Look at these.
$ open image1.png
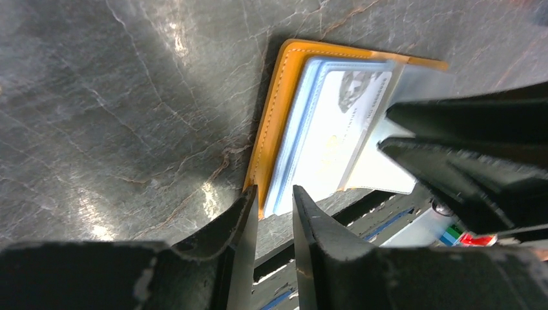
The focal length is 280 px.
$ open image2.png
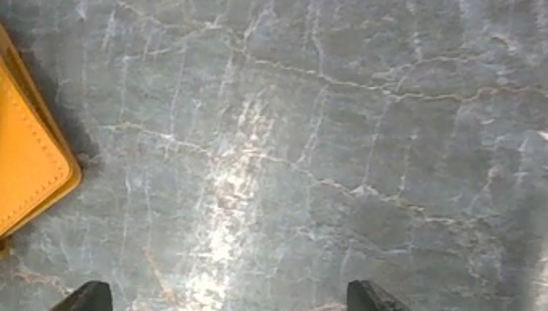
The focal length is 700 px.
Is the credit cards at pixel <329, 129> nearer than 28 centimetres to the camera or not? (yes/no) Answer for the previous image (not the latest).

Yes.

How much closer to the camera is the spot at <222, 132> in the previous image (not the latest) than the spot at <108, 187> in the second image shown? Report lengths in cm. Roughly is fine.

12 centimetres.

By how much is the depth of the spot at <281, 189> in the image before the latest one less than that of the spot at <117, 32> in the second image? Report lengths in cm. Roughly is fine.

8 centimetres.

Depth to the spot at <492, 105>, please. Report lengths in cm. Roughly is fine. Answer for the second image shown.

~21 centimetres.

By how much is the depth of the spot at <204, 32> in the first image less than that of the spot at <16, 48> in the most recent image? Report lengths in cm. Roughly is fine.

16 centimetres.

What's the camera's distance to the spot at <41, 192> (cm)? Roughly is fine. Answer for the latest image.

~23 centimetres.

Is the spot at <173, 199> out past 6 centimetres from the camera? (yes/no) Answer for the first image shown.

Yes.

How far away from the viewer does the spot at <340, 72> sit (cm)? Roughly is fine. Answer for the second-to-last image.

~13 centimetres.

